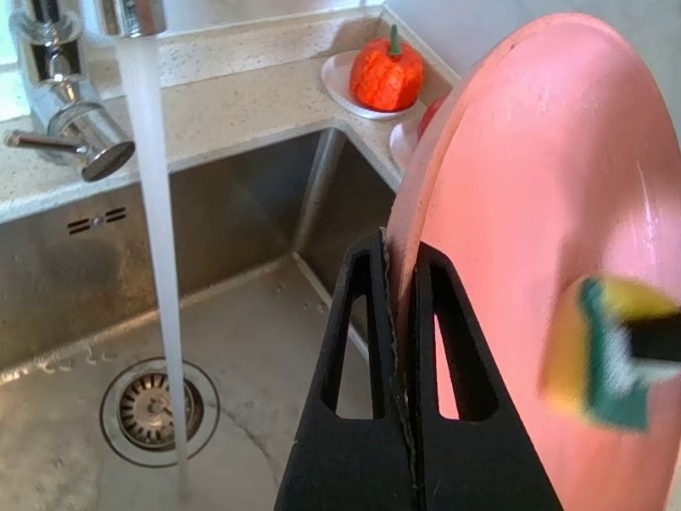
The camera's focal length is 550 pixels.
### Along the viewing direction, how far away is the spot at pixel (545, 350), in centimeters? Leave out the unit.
20.9

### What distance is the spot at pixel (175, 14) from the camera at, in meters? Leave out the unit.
0.494

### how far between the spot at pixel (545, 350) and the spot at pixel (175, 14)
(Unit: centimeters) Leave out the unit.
43.9

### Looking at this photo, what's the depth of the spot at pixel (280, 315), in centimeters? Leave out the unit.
64.9

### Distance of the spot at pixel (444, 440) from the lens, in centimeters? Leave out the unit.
8.2

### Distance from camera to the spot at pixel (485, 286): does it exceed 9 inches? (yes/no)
no

